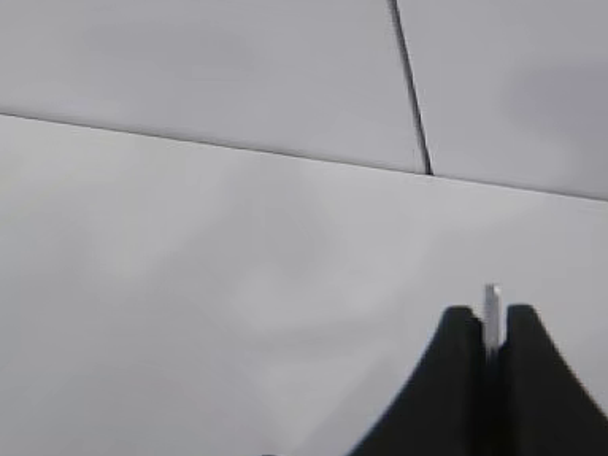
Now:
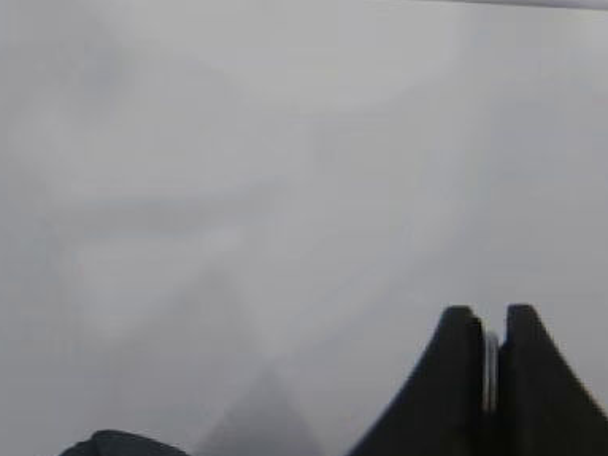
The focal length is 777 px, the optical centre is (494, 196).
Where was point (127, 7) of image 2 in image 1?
[310, 181]
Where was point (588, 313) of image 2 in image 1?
out of view
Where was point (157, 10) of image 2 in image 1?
[334, 186]
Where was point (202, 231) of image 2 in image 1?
[348, 392]
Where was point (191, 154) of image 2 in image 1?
[347, 319]
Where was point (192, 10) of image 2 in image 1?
[364, 188]
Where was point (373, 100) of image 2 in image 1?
[514, 284]
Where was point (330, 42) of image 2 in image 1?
[480, 226]
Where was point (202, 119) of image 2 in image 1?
[360, 287]
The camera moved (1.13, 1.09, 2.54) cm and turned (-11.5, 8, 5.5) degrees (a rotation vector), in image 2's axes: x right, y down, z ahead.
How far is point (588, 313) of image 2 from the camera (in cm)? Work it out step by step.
In image 1: out of view, so can't triangulate
Estimated depth ≈ 28.9 cm
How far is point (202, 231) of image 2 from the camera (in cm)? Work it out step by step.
In image 1: (348, 392)
Lens distortion: small
Corrected for the turn = (348, 392) rotated by (11.5, -8, -5.5) degrees = (251, 254)
Disparity in x = 251 - 202 = 49 px
Pixels from centre = 251 - 494 = -243 px
Depth = (focal length × move right - pixels from centre × move ahead) / disparity = (777 × 1.13 - (-243) × 2.54) / 49 = (878.01 - (-617.22)) / 49 = 1495.23 / 49 = 30.5 cm
